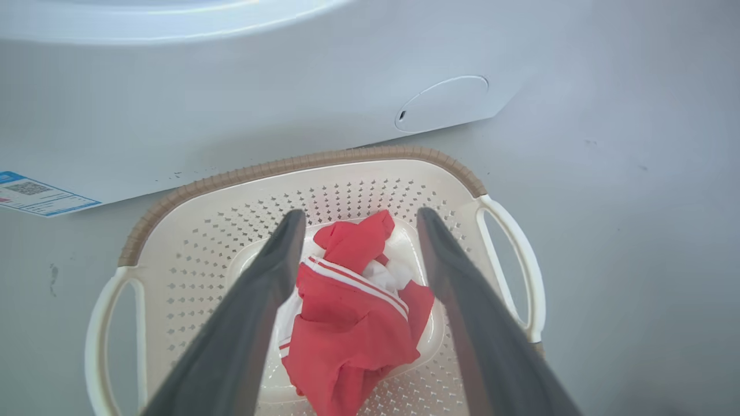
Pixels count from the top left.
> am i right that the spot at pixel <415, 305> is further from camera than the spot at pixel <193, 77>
yes
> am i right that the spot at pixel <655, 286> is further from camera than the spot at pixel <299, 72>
yes
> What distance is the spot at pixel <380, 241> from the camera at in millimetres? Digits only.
345
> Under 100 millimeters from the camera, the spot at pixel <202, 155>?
no
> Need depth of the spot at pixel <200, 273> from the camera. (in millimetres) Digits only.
295
